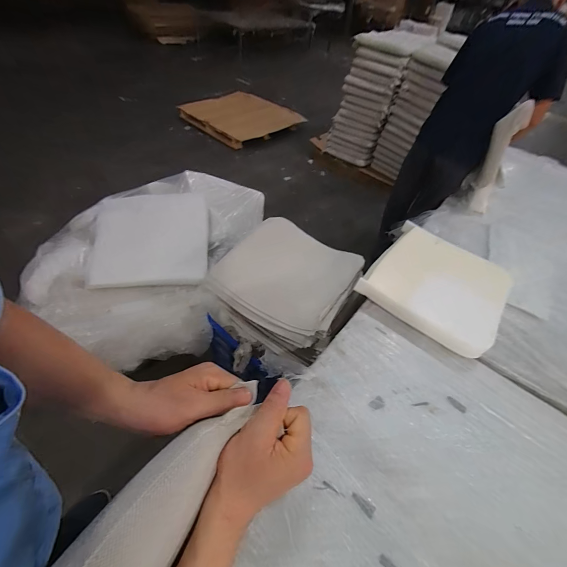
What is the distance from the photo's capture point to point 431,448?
2.169 ft

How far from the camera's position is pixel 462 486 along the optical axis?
61.3 cm

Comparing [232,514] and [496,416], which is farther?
[496,416]

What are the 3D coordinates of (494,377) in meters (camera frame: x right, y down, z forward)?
(0.613, 0.274, 0.813)

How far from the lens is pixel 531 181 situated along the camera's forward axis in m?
1.69

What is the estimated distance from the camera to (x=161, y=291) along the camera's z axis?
4.218 feet

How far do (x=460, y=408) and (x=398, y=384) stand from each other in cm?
16.6

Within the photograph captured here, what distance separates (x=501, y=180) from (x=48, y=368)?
5.604 ft

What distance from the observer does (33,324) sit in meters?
0.32

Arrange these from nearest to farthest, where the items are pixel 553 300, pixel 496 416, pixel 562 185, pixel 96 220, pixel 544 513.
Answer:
pixel 544 513
pixel 496 416
pixel 553 300
pixel 96 220
pixel 562 185

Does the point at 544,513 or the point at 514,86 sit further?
the point at 514,86

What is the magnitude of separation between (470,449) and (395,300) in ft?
1.44

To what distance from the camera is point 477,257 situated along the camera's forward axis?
1.08 meters

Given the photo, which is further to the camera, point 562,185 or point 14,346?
point 562,185

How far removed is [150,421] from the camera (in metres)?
0.28

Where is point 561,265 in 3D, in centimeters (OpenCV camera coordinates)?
(118.9, -7.5, 119.3)

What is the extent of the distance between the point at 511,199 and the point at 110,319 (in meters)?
2.05

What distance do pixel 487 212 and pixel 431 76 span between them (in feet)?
4.28

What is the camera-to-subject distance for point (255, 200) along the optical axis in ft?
5.76

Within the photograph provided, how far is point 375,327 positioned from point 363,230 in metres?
1.45

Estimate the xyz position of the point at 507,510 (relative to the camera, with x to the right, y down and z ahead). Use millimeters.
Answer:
(483, 491, 604)

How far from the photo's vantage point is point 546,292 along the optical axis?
1058mm

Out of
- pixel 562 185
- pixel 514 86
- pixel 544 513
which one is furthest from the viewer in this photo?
pixel 562 185
